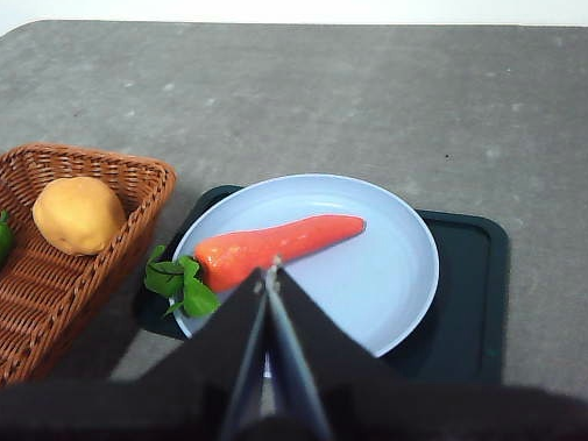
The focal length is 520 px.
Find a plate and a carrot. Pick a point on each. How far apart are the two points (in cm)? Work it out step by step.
Plate: pixel (373, 281), depth ≈ 39.3 cm
Carrot: pixel (228, 256), depth ≈ 38.5 cm
Gap across the image ≈ 10.9 cm
Depth gap = 39.3 − 38.5 = 0.8 cm
Total distance = √(gap across the image² + depth gap²) = √(10.9² + 0.8²) = 10.9 cm
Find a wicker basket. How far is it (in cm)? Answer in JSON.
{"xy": [47, 292], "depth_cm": 43.8}
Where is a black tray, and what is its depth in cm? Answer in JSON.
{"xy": [457, 345], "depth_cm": 34.9}
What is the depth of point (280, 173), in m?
0.523
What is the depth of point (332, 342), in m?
0.091
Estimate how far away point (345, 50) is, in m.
0.702
